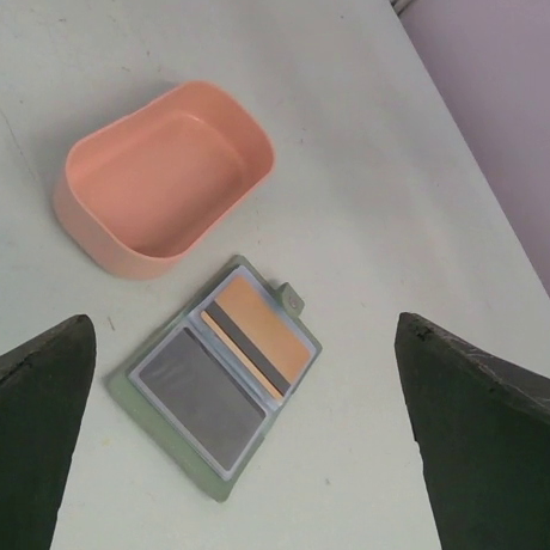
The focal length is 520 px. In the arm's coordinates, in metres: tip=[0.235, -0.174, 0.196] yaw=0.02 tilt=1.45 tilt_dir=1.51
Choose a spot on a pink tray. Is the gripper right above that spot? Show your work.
Pink tray: pixel (87, 227)
Spot straight below the gripper: (63, 445)
Error right in the image ≈ -0.017 m, after correcting for the viewing angle (in raw pixels, the point is right of the landing spot)
Error up in the image ≈ 0.122 m
Image right, in the arm's axes = (cos(yaw), sin(yaw)) = (cos(0.02), sin(0.02)) = (1.000, 0.020)
Image up, in the arm's axes = (-sin(yaw), cos(yaw)) = (-0.020, 1.000)
Move = error right × image right + error up × image up = -0.017 × (1.000, 0.020) + 0.122 × (-0.020, 1.000) = (-0.019, 0.122) m
Goal = tip + move = (0.235, -0.174) + (-0.019, 0.122) = (0.216, -0.052) m
Length of the move = √((-0.019)² + 0.122²) = 0.123 m
Lined up (within 0.02 m)? 0.123 ≥ 0.02, so no
